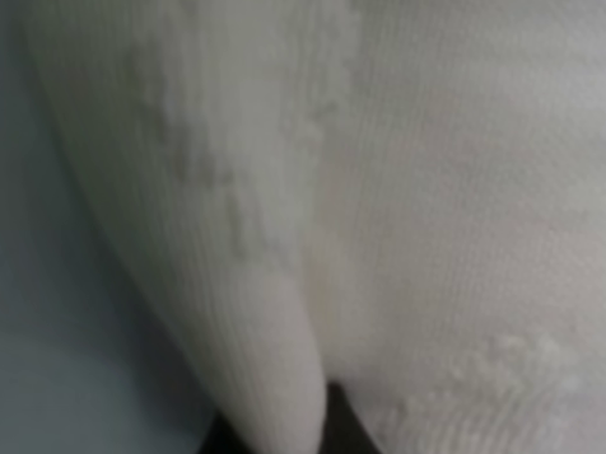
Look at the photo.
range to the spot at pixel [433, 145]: 99 mm
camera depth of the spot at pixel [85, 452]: 110 mm
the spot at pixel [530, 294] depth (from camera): 106 mm
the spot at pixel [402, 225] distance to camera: 102 mm
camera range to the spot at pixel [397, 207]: 101 mm
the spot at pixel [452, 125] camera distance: 99 mm
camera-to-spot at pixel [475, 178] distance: 101 mm
